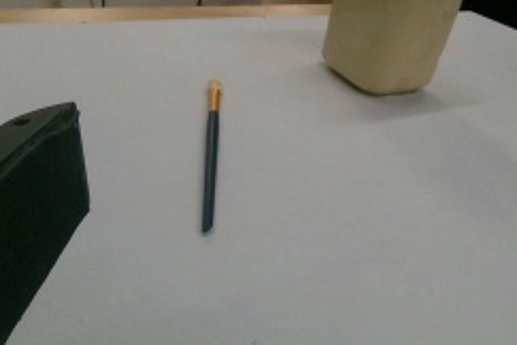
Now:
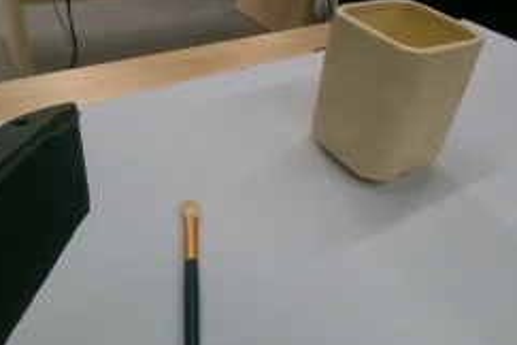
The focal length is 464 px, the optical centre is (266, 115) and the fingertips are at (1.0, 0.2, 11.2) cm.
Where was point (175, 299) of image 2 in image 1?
[200, 135]
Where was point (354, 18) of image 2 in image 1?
out of view
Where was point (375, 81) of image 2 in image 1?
out of view
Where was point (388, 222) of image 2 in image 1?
[383, 119]
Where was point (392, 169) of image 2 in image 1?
[388, 83]
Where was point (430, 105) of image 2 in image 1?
[423, 21]
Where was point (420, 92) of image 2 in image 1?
[414, 7]
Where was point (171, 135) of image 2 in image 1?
[198, 46]
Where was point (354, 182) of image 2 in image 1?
[355, 92]
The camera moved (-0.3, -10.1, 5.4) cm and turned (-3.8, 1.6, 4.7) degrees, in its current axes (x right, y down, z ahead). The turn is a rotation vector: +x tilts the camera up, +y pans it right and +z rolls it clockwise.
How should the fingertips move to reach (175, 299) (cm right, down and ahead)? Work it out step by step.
Match in image 1: (200, 135)
Lens distortion: small
With the camera's turn undone = (200, 135) rotated by (3.8, -1.6, -4.7) degrees = (187, 110)
Disparity in y = 110 - 299 = -189 px
Pixels from centre = 110 - 115 = -5 px
Depth = (focal length × move down - pixels from centre × move ahead) / disparity = (464 × (-10.1) - (-5) × 5.4) / (-189) = (-4686.4 - (-27)) / (-189) = -4659.4 / (-189) = 24.7 cm
Right of the camera = (x - centre x) × depth / focal length = (175 - 266) × 24.7 / 464 = -4.8 cm
Down from the camera = (y - centre y) × depth / focal length = (299 - 115) × 24.7 / 464 = 9.8 cm
Offset = (right, down, depth) - fingertips = (-4.8, 9.8, 24.7) - (1.0, 0.2, 11.2) = (-5.8, 9.6, 13.5) cm
If I closed now, would that point be between the fingertips? no
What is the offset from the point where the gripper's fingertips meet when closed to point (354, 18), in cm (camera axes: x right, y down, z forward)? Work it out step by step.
Match in image 1: out of view, so can't triangulate
Estimated depth ≈ 31.0 cm
Right of the camera = (x - centre x) × depth / focal length = (354 - 266) × 31.0 / 464 = 5.9 cm
Down from the camera = (y - centre y) × depth / focal length = (18 - 115) × 31.0 / 464 = -6.5 cm
Offset = (right, down, depth) - fingertips = (5.9, -6.5, 31.0) - (1.0, 0.2, 11.2) = (4.9, -6.7, 19.8) cm
If I closed now, would that point be between the fingertips? no
